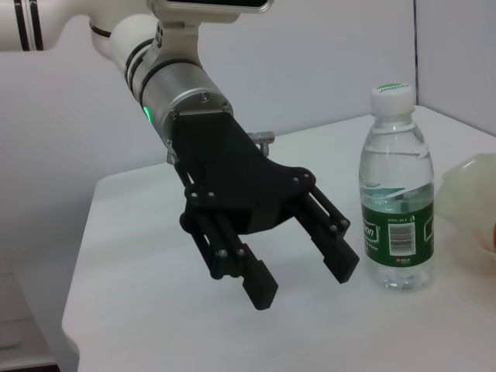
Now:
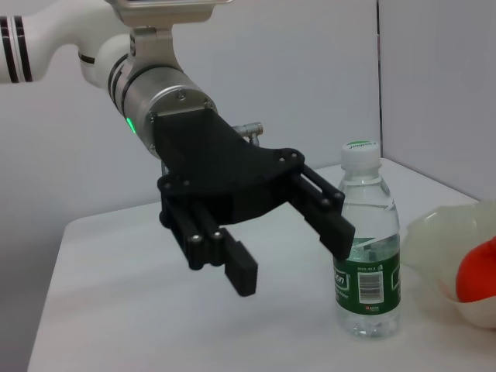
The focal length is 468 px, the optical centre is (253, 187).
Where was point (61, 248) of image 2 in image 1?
[92, 204]
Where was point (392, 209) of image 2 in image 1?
[426, 157]
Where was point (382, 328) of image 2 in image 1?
[414, 280]
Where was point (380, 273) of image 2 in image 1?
[412, 224]
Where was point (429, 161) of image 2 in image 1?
[467, 106]
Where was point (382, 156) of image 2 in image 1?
[417, 103]
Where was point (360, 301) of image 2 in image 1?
[391, 253]
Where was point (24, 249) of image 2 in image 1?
[57, 206]
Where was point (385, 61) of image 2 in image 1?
out of view
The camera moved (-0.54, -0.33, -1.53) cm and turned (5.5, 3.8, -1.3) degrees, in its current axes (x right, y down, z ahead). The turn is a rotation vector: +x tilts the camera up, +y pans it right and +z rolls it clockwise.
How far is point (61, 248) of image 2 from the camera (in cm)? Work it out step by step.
Same point in image 1: (92, 204)
Lens distortion: small
Corrected for the turn = (92, 204) rotated by (-5.5, -3.8, 1.3) degrees = (54, 246)
Disparity in x = 54 − 61 = -7 px, too small to triangulate
Depth ≈ 70.1 cm
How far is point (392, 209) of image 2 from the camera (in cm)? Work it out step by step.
Same point in image 1: (426, 157)
Lens distortion: small
Corrected for the turn = (426, 157) rotated by (-5.5, -3.8, 1.3) degrees = (391, 206)
Disparity in y = 206 − 209 = -3 px, too small to triangulate
Depth ≈ 40.1 cm
